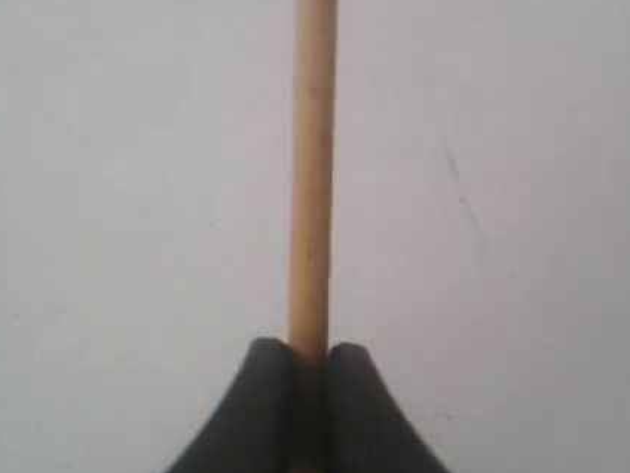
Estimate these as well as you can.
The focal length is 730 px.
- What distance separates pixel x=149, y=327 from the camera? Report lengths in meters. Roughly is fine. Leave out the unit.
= 0.21
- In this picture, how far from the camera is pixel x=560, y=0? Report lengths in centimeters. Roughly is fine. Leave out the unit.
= 21
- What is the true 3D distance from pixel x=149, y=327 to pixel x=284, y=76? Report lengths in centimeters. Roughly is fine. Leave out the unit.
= 8
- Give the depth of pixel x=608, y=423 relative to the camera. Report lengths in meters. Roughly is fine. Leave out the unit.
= 0.22
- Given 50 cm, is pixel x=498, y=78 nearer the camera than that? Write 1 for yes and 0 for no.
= 1
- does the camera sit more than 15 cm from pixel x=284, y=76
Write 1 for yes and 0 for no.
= 1
